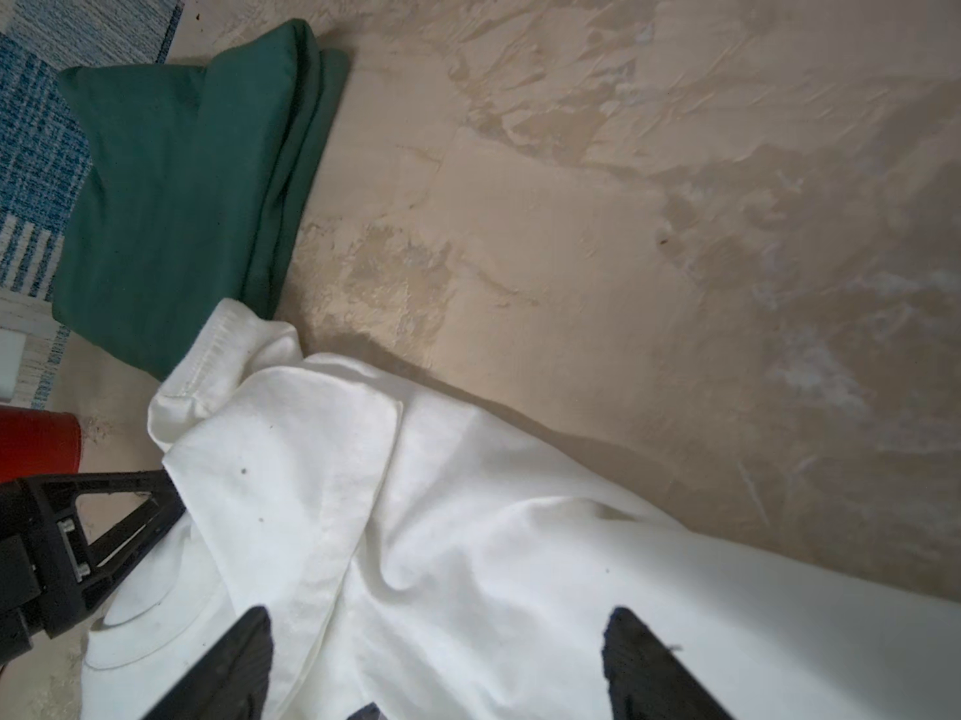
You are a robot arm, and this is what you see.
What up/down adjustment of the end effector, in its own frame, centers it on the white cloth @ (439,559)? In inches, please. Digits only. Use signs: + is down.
1.9
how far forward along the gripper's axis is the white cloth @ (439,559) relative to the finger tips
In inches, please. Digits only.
2.6
